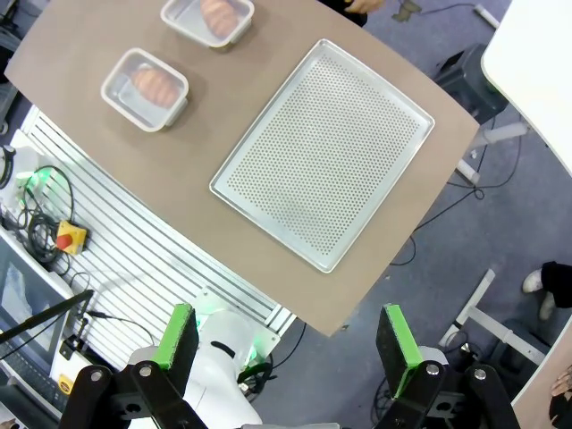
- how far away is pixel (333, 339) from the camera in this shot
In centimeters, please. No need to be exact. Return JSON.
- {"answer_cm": 161}
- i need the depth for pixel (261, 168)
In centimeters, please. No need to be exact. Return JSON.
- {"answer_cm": 65}
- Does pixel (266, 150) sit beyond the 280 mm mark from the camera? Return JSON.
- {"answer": true}
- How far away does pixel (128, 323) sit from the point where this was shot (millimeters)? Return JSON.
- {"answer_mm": 824}
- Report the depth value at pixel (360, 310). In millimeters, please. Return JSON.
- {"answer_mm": 1594}
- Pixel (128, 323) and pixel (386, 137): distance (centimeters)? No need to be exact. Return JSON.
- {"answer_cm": 83}
